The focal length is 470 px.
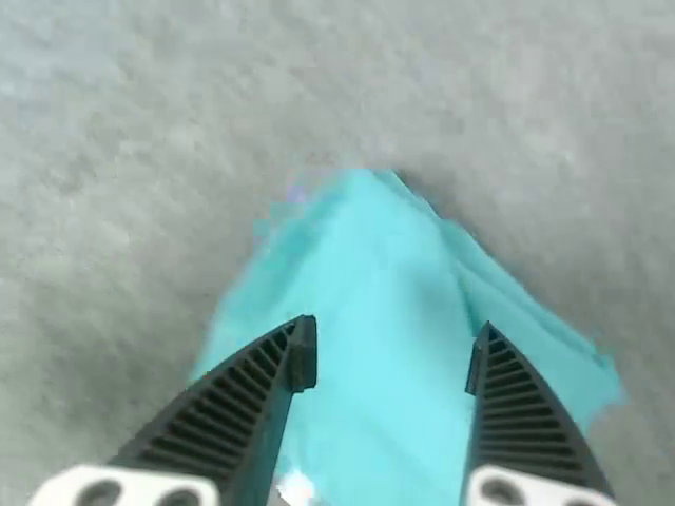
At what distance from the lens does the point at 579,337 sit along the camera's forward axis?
0.23 meters

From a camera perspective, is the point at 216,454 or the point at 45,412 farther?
the point at 45,412

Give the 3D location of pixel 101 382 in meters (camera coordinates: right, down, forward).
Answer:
(-0.120, 0.063, 0.232)

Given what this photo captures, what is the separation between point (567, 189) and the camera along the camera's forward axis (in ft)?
0.76

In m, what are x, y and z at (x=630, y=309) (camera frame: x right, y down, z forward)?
(0.134, 0.026, 0.226)

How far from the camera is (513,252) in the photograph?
230 millimetres

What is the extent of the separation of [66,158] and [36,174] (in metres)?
0.02

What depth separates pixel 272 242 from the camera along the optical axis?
234 mm

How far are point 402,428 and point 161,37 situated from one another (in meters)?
0.23

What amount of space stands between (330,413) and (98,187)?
0.524ft

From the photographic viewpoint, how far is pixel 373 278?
9.08 inches

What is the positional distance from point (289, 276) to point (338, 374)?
5.3 cm

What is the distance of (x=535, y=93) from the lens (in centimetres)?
23.5

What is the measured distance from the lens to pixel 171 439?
0.08 metres

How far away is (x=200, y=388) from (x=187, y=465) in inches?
0.77

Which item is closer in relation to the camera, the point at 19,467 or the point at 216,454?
the point at 216,454

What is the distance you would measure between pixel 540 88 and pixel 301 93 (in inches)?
4.65

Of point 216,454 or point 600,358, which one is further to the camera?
point 600,358

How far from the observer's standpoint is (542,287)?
0.749 ft

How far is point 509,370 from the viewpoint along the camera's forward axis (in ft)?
0.36

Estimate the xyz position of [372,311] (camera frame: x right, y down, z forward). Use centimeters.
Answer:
(1.2, 2.8, 23.0)
